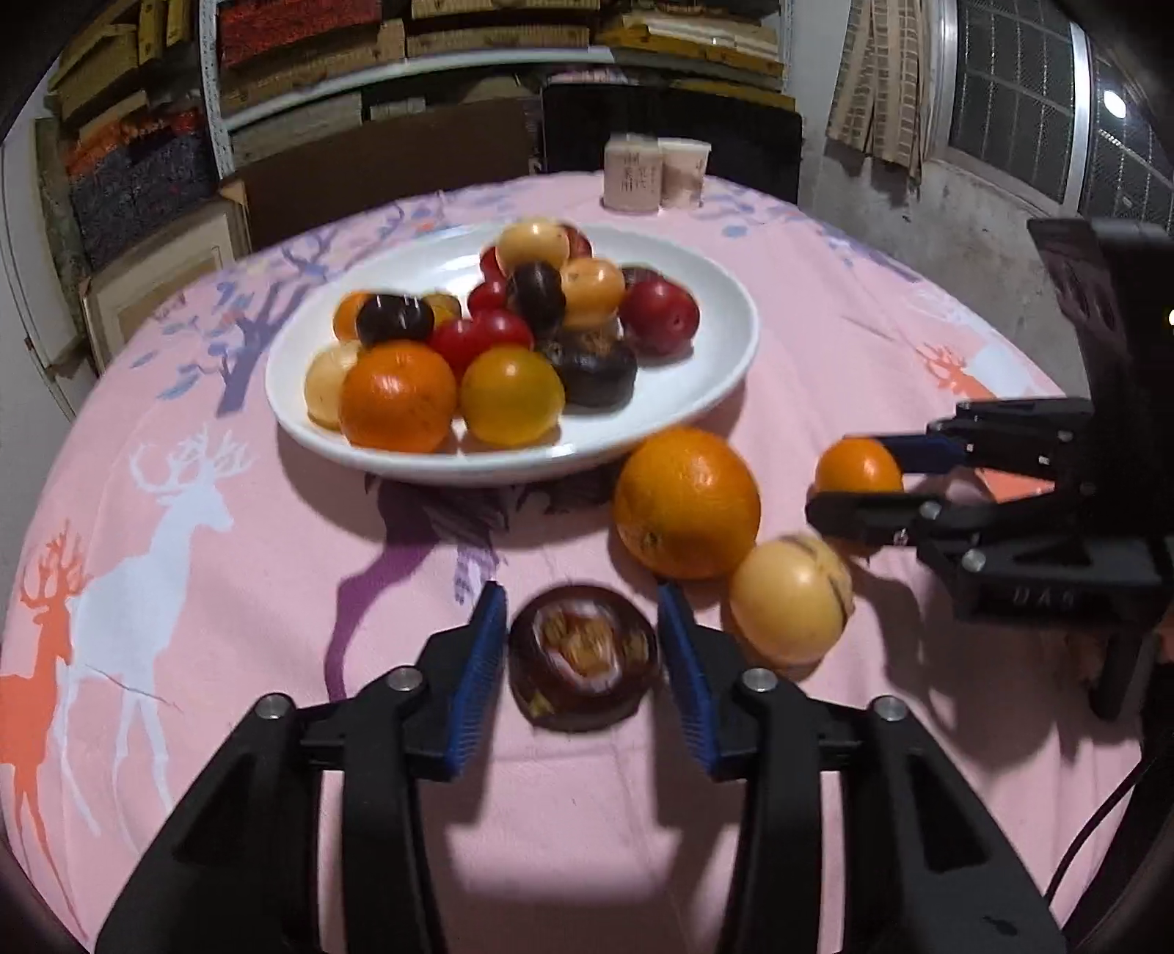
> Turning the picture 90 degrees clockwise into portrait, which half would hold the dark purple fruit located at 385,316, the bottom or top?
top
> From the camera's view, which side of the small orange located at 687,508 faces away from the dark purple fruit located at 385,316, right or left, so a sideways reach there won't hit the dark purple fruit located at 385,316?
right
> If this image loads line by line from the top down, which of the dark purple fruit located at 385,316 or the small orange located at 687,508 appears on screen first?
the dark purple fruit
